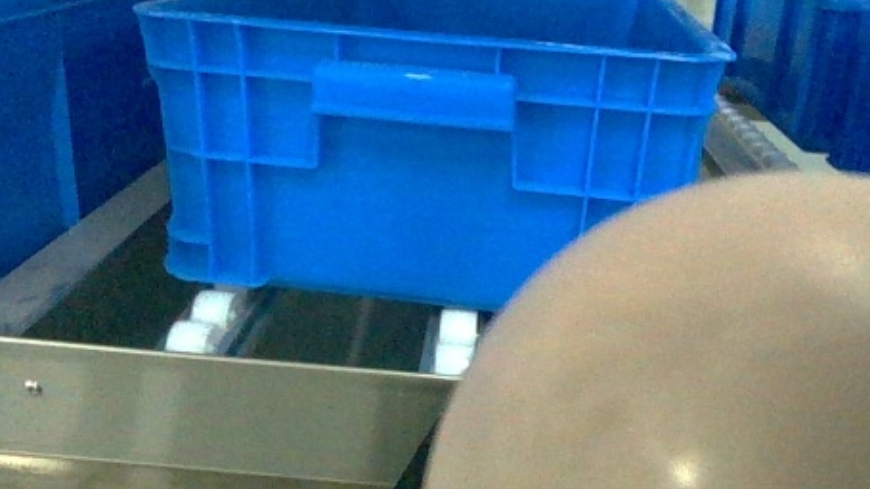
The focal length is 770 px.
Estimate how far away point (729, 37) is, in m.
1.127
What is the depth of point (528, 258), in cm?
43.9
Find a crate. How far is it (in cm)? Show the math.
Position in the image: (394, 130)
Edge pixels: (165, 115), (701, 154)
Apparent size = √((701 - 165)² + (154 - 115)²) = 537 px
True size ≈ 29.1 cm
Distance from the camera = focal length × true size / apparent size = 770 × 29.1 / 537 = 41.7 cm
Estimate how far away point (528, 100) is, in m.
0.392
